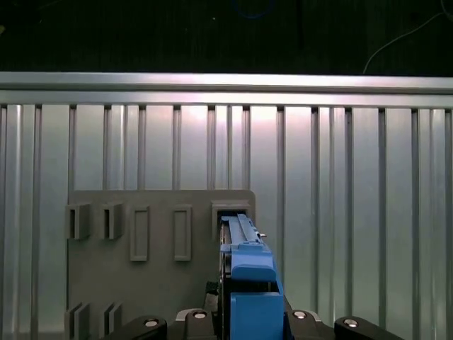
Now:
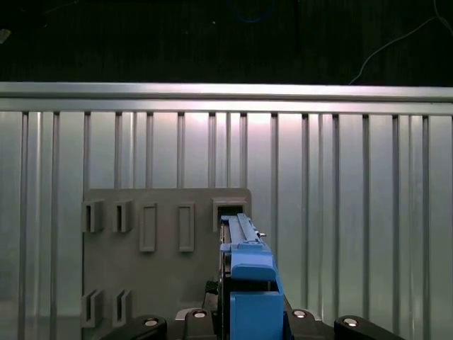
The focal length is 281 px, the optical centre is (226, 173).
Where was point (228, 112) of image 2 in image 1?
[229, 105]
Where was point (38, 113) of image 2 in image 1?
[18, 106]
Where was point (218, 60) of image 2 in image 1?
[218, 57]
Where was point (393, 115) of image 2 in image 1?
[412, 108]
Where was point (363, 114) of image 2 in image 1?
[379, 107]
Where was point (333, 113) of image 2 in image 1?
[345, 107]
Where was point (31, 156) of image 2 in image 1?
[10, 155]
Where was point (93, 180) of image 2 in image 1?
[79, 181]
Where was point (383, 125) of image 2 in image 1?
[402, 120]
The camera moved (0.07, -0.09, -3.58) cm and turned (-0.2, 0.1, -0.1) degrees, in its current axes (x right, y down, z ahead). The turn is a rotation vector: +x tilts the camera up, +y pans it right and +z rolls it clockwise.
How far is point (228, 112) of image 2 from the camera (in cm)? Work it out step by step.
Same point in image 1: (229, 105)
Lens distortion: small
Corrected for the turn = (229, 105) rotated by (0.2, -0.1, 0.1) degrees = (229, 104)
Disparity in y = 104 − 112 = -8 px, too small to triangulate
Depth by eye ≈ 35.5 cm
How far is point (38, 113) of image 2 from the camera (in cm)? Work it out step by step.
Same point in image 1: (18, 106)
Lens distortion: small
Corrected for the turn = (18, 106) rotated by (0.2, -0.1, 0.1) degrees = (17, 105)
Disparity in x = 17 − 38 = -21 px
Pixels from centre = 17 − 226 = -209 px
Depth = (focal length × move right − pixels from centre × move ahead) / disparity = (281 × 0.07 − (-209) × (-3.58)) / (-21) = (19.67 − 748.22) / (-21) = -728.55 / (-21) = 34.7 cm
